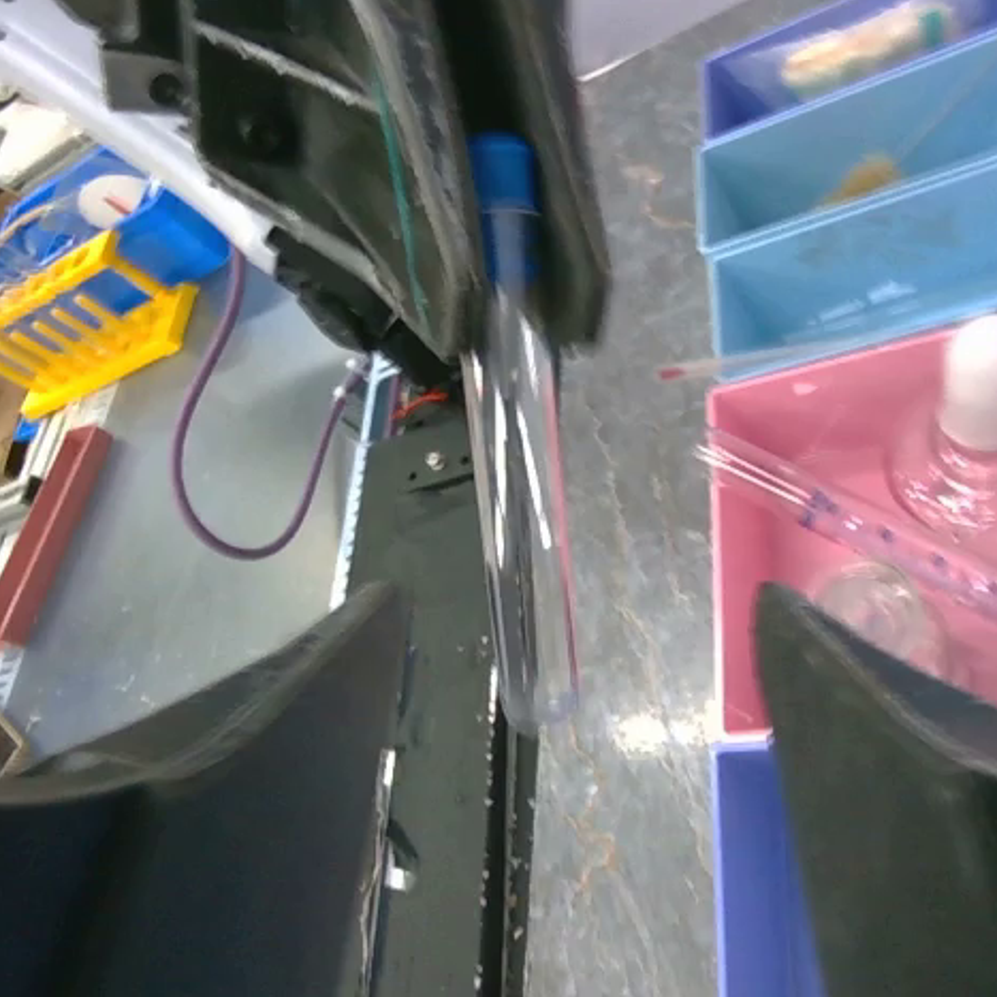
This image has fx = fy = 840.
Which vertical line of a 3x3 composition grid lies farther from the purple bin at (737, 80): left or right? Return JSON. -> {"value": "left"}
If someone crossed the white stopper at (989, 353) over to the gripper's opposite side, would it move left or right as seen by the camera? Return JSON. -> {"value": "left"}
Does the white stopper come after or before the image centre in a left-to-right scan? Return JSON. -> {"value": "after"}
